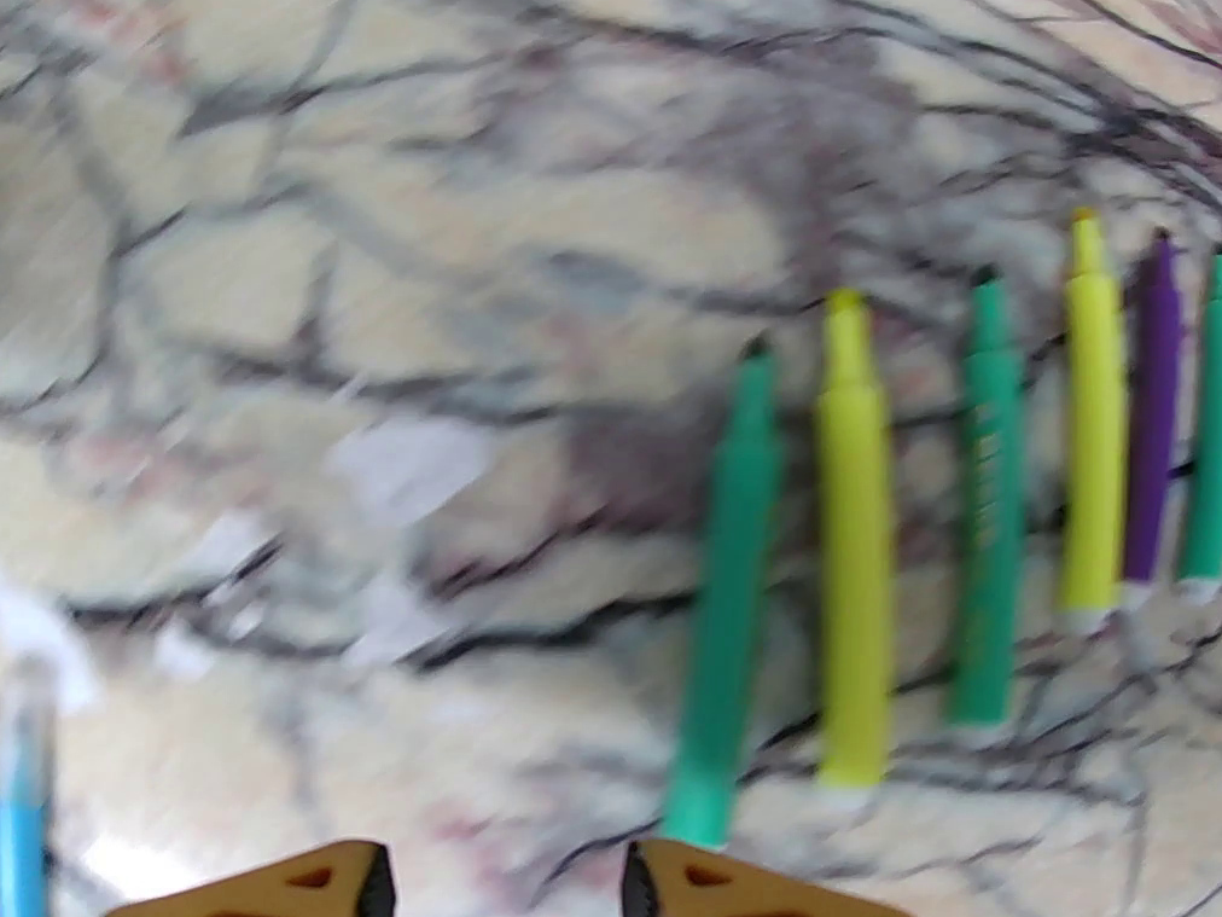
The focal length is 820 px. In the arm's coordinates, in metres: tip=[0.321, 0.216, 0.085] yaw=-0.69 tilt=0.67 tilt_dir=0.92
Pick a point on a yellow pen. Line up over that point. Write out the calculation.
Yellow pen: at (855, 428)
Going straight down, the gripper lands at: (537, 701)
Error right in the image ≈ 0.075 m
Error up in the image ≈ 0.060 m
Image right, in the arm's axes = (cos(yaw), sin(yaw)) = (cos(-0.69), sin(-0.69)) = (0.771, -0.637)
Image up, in the arm's axes = (-sin(yaw), cos(yaw)) = (0.637, 0.771)
Move = error right * image right + error up * image up = 0.075 * (0.771, -0.637) + 0.060 * (0.637, 0.771) = (0.096, -0.002) m
Goal = tip + move = (0.321, 0.216) + (0.096, -0.002) = (0.417, 0.214) m
Length of the move = sqrt(0.096^2 + (-0.002)^2) = 0.096 m
Already lined up (within 0.02 m)? 0.096 >= 0.02, so no
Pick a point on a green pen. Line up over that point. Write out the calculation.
Green pen: at (748, 466)
Going straight down, the gripper lands at: (537, 701)
Error right in the image ≈ 0.048 m
Error up in the image ≈ 0.052 m
Image right, in the arm's axes = (cos(yaw), sin(yaw)) = (cos(-0.69), sin(-0.69)) = (0.771, -0.637)
Image up, in the arm's axes = (-sin(yaw), cos(yaw)) = (0.637, 0.771)
Move = error right * image right + error up * image up = 0.048 * (0.771, -0.637) + 0.052 * (0.637, 0.771) = (0.070, 0.010) m
Goal = tip + move = (0.321, 0.216) + (0.070, 0.010) = (0.391, 0.226) m
Length of the move = sqrt(0.070^2 + 0.010^2) = 0.071 m
Already lined up (within 0.02 m)? 0.071 >= 0.02, so no
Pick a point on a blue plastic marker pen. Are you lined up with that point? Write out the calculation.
Blue plastic marker pen: at (28, 695)
Going straight down, the gripper lands at: (537, 701)
Error right in the image ≈ -0.138 m
Error up in the image ≈ -0.009 m
Image right, in the arm's axes = (cos(yaw), sin(yaw)) = (cos(-0.69), sin(-0.69)) = (0.771, -0.637)
Image up, in the arm's axes = (-sin(yaw), cos(yaw)) = (0.637, 0.771)
Move = error right * image right + error up * image up = -0.138 * (0.771, -0.637) + (-0.009) * (0.637, 0.771) = (-0.112, 0.081) m
Goal = tip + move = (0.321, 0.216) + (-0.112, 0.081) = (0.209, 0.297) m
Length of the move = sqrt((-0.112)^2 + 0.081^2) = 0.138 m
Lined up (within 0.02 m)? 0.138 >= 0.02, so no
